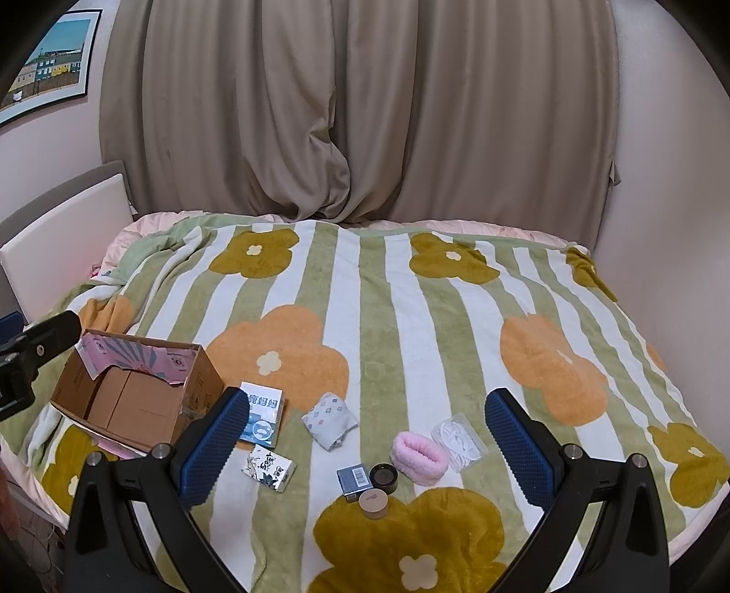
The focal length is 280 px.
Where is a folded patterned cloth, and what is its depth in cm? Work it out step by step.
Pixel: (330, 418)
Edge pixels: (313, 406), (345, 436)
Size in the image = sqrt((345 - 313)**2 + (436 - 406)**2) = 44 px
True size ~ 5.8 cm
Distance = focal length * true size / size in the image = 280 * 5.8 / 44 = 36.9 cm
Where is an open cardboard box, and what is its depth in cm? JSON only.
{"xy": [137, 402], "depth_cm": 35.0}
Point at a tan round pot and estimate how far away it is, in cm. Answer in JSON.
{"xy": [373, 503], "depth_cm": 26.7}
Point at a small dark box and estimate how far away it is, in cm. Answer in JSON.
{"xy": [354, 479], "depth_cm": 29.5}
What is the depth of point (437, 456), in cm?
30.3
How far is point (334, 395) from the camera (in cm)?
38.8
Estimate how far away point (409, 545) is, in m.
0.224
